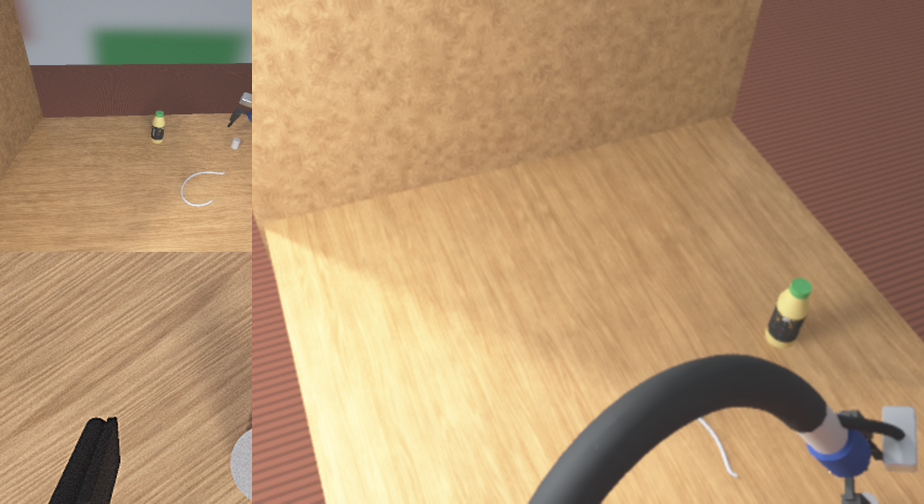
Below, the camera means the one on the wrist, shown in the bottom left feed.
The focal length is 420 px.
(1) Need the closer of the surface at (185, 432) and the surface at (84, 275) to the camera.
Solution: surface at (185, 432)
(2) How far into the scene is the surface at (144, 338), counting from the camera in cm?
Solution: 20.2
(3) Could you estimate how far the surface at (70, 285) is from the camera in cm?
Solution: 22.4
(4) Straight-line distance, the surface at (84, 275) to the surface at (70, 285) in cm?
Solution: 0.9
